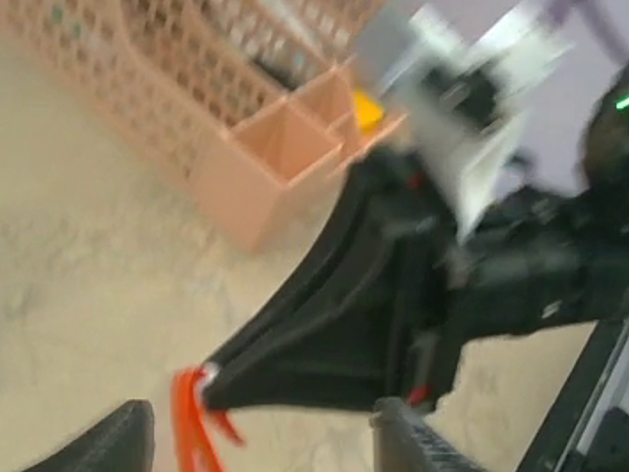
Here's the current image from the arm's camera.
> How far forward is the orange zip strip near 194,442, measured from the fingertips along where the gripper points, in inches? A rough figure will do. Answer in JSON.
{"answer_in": 3}
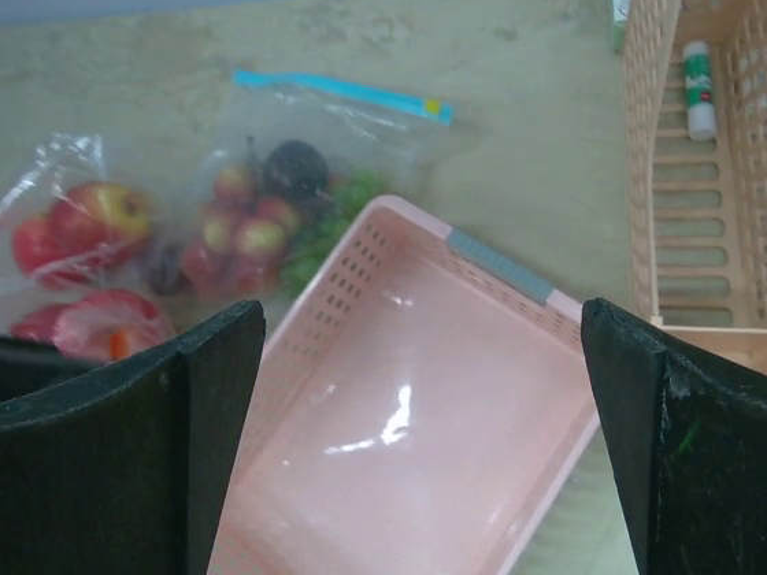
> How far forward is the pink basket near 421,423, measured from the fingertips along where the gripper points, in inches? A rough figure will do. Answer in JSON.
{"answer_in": 3}
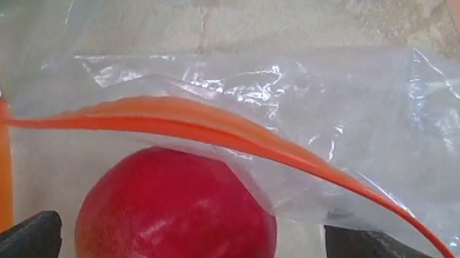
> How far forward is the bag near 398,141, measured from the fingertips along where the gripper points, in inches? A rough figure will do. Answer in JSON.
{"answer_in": 4}
